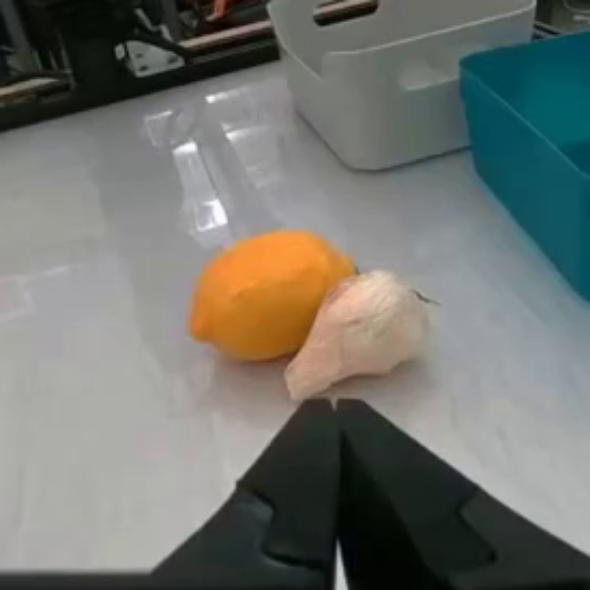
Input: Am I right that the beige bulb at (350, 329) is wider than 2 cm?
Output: Yes
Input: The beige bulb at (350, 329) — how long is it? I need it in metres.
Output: 0.055
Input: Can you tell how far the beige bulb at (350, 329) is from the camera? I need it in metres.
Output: 0.278
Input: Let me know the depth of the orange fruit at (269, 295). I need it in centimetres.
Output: 29.6
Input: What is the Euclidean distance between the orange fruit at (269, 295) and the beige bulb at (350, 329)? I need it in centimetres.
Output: 3.9
